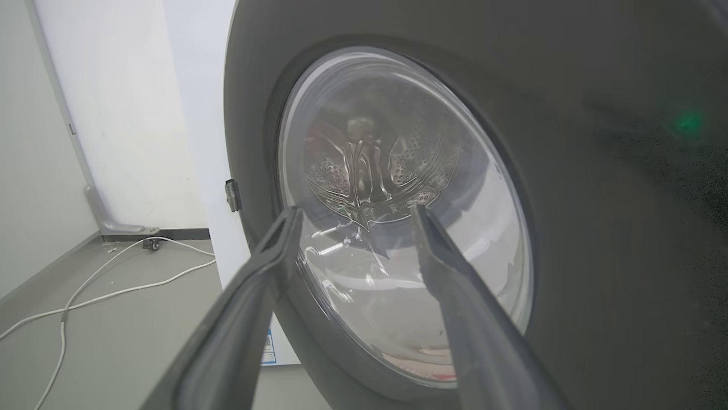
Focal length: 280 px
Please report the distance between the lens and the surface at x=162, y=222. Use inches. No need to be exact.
About 42 in
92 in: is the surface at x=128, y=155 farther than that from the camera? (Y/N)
N
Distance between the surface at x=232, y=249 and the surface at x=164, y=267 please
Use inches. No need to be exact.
About 27 in
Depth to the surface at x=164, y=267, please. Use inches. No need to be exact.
About 38 in
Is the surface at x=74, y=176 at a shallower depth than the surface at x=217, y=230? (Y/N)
N
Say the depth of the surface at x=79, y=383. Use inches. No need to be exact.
About 23 in
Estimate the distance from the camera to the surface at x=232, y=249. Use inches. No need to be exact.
About 19 in
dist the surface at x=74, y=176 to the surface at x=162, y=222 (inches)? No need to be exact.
About 12 in
